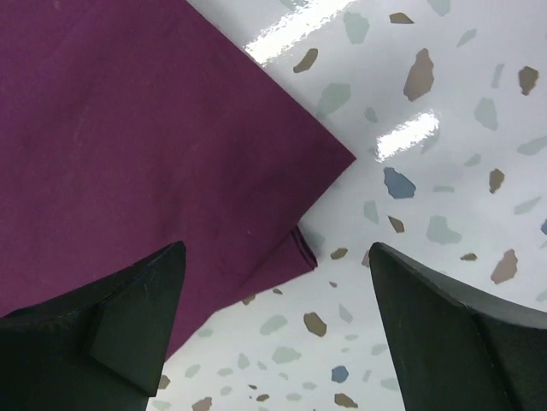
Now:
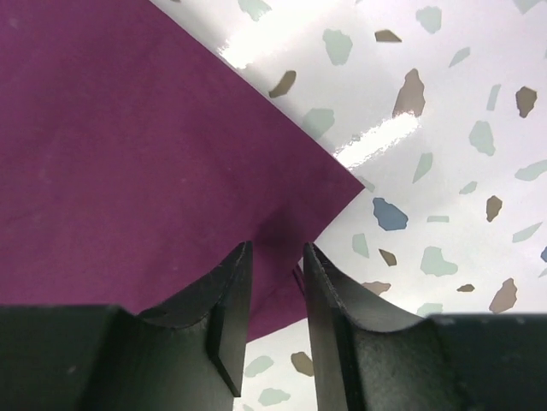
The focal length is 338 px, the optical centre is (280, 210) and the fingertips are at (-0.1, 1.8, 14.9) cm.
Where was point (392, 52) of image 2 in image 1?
[405, 33]
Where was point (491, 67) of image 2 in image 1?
[496, 47]
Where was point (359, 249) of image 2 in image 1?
[369, 215]
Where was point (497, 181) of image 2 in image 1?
[500, 154]
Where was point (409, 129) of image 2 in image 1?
[419, 104]
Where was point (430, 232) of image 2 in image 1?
[436, 201]
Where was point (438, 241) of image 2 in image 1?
[443, 211]
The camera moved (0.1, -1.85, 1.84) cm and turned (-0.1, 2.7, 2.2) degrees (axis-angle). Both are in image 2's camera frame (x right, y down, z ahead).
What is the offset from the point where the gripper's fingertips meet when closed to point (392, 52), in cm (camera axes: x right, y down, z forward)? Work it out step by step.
Same point in image 1: (405, 33)
Lens distortion: small
Corrected for the turn = (405, 33) rotated by (0.1, -2.7, -2.2) degrees = (381, 31)
Shift in y = 31 - 52 = -21 px
Pixels from centre = 31 - 210 = -179 px
Depth = (focal length * move down - pixels from centre * move ahead) / shift = (338 * (-1.85) - (-179) * 1.84) / (-21) = (-625.3 - (-329.36)) / (-21) = -295.94 / (-21) = 14.1 cm
Right of the camera = (x - centre x) * depth / focal length = (392 - 280) * 14.1 / 338 = 4.7 cm
Down from the camera = (y - centre y) * depth / focal length = (52 - 210) * 14.1 / 338 = -6.6 cm
Offset = (right, down, depth) - fingertips = (4.7, -6.6, 14.1) - (-0.1, 1.8, 14.9) = (4.8, -8.4, -0.8) cm
If I closed now, would that point be between the fingertips? no
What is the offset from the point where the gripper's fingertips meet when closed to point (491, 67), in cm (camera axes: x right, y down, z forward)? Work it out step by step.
Same point in image 1: (496, 47)
Lens distortion: small
Corrected for the turn = (496, 47) rotated by (0.1, -2.7, -2.2) degrees = (468, 43)
Shift in y = 43 - 67 = -24 px
Pixels from centre = 43 - 210 = -167 px
Depth = (focal length * move down - pixels from centre * move ahead) / shift = (338 * (-1.85) - (-167) * 1.84) / (-24) = (-625.3 - (-307.28)) / (-24) = -318.02 / (-24) = 13.3 cm
Right of the camera ~ 8.5 cm
Down from the camera ~ -5.7 cm
Offset = (right, down, depth) - fingertips = (8.5, -5.7, 13.3) - (-0.1, 1.8, 14.9) = (8.6, -7.5, -1.6) cm
If I closed now, would that point be between the fingertips? no
